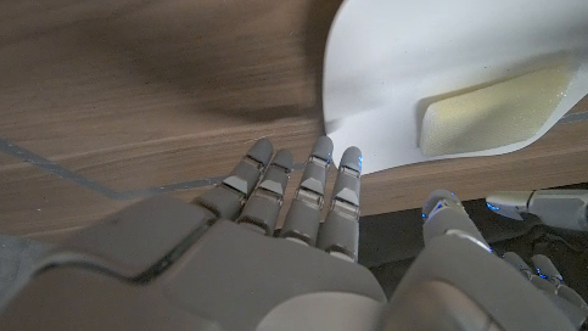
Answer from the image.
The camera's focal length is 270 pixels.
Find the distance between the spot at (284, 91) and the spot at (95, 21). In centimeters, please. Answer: roughly 11.1 cm
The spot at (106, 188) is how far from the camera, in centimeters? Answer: roughly 32.8 cm
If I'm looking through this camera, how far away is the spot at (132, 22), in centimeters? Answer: roughly 15.4 cm
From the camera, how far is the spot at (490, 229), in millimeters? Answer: roughly 465 mm
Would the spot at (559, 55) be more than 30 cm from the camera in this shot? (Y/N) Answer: N
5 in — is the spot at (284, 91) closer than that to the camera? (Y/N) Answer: N
